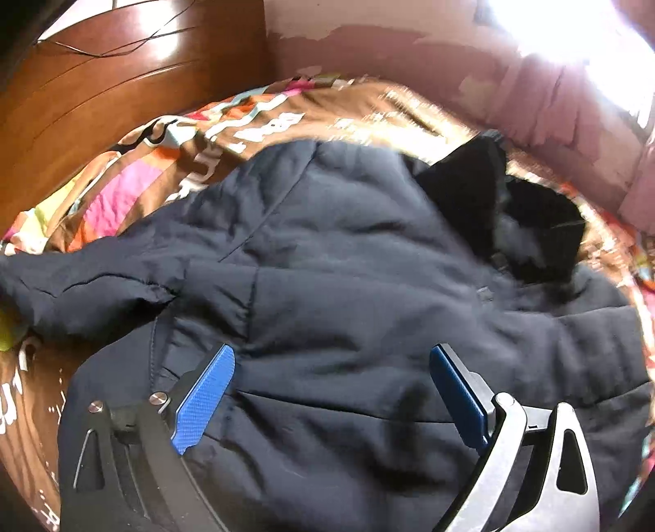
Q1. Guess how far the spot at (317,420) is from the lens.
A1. Its depth is about 11.3 cm.

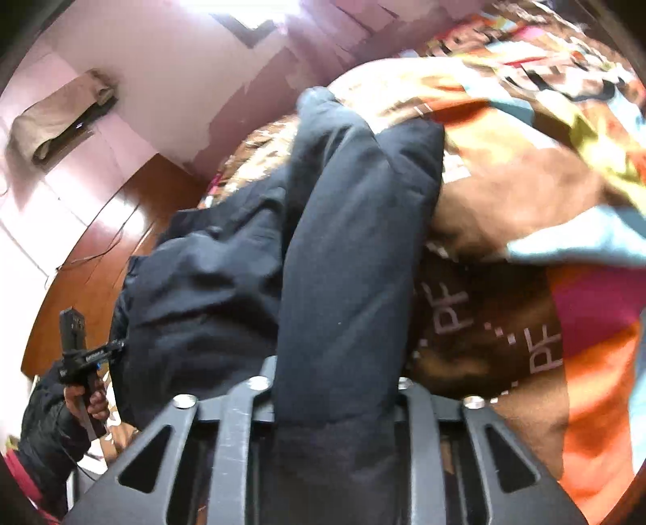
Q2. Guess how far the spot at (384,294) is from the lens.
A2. Its depth is about 8.5 cm.

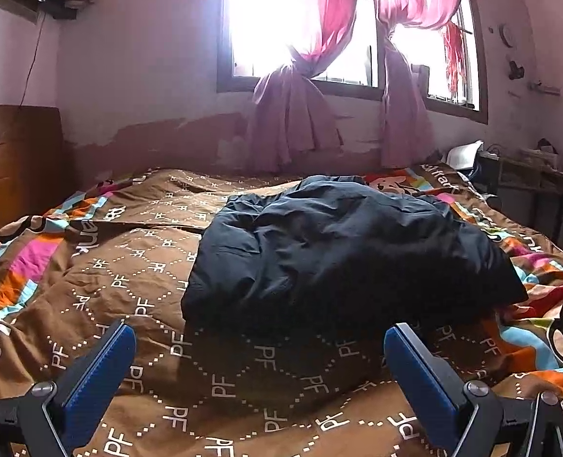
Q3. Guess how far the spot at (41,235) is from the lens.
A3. Its depth is about 61.6 cm.

